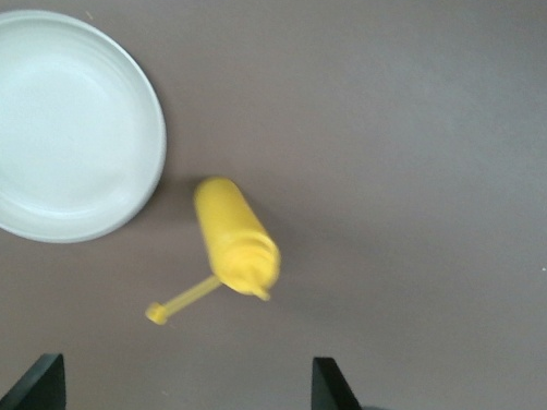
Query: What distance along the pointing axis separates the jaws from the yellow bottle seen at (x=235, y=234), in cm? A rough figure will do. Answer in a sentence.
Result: For the fingertips to be even with the yellow bottle seen at (x=235, y=234), the arm must advance 15cm.
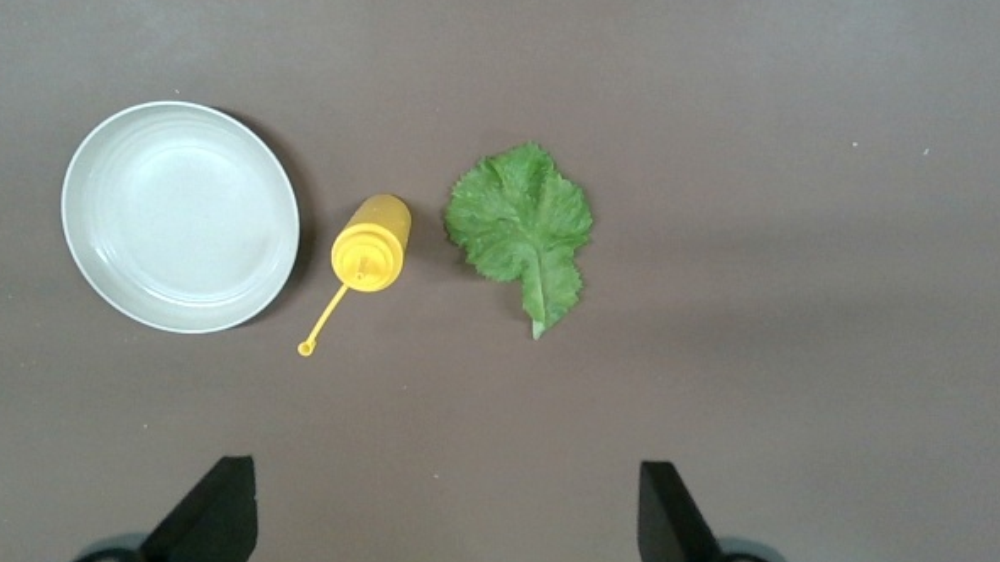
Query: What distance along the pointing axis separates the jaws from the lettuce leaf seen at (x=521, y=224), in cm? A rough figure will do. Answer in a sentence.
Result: For the fingertips to be even with the lettuce leaf seen at (x=521, y=224), the arm must advance 39cm.
